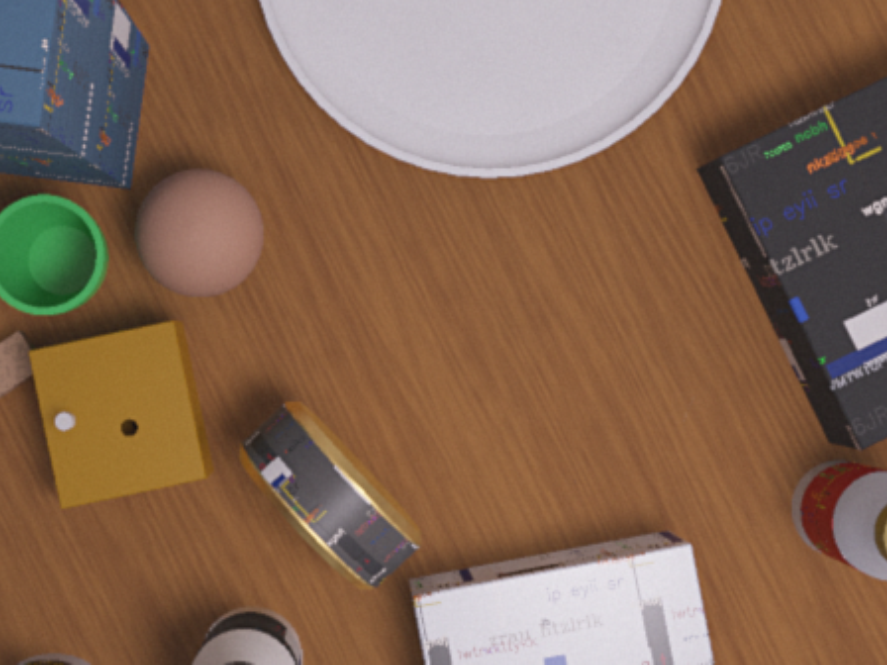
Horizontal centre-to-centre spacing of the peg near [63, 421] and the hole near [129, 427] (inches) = 1 inch
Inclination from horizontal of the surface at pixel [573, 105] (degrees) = 2°
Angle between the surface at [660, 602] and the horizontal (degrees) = 0°
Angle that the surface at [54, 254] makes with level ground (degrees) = 0°
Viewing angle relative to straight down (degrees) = 3°
